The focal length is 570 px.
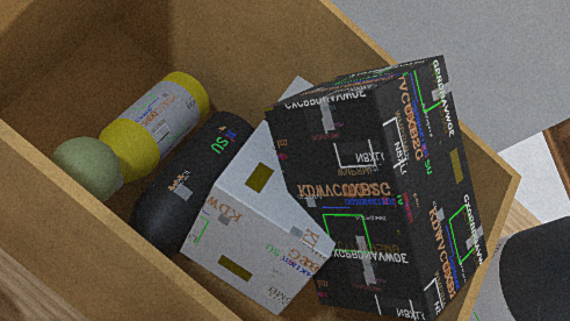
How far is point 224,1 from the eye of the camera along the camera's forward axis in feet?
1.28

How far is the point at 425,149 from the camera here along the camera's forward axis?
28.8cm

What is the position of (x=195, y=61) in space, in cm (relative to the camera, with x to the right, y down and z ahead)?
(-7.2, -7.9, 44.9)

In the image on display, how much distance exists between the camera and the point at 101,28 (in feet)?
1.51

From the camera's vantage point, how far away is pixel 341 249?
0.31 metres

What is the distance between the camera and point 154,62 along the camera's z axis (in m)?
0.47

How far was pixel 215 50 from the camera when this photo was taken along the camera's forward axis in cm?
42.9

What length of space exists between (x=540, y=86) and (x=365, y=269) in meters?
0.57

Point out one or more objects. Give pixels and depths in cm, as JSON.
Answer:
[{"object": "box", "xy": [383, 186], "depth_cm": 27.3}, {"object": "ball", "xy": [89, 165], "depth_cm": 32.1}, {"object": "bottle", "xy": [187, 183], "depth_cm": 39.1}]

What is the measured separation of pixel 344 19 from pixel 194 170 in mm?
145

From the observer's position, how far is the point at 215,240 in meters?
0.33

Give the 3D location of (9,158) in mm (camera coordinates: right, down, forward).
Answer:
(-120, -1, 242)

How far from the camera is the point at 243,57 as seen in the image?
16.49 inches
